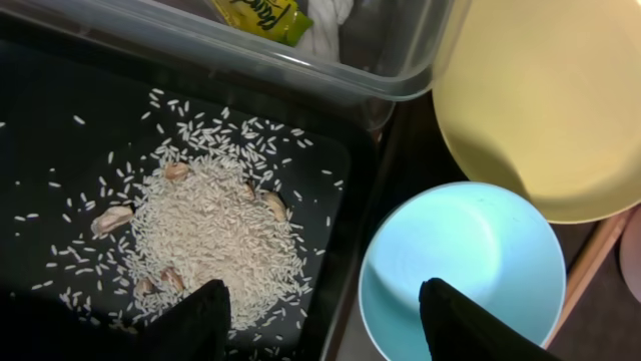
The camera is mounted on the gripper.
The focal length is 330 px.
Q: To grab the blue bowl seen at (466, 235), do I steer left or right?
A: right
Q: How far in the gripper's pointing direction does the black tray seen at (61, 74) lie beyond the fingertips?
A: 14.5 cm
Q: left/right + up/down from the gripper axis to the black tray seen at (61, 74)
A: left: 16.8 cm, up: 4.3 cm
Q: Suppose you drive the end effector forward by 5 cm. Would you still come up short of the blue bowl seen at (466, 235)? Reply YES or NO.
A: YES
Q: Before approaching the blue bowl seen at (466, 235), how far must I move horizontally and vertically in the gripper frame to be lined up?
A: right: 10.2 cm, down: 6.3 cm
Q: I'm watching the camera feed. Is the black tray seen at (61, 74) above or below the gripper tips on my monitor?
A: above
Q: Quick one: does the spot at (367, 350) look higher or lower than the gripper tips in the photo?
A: lower
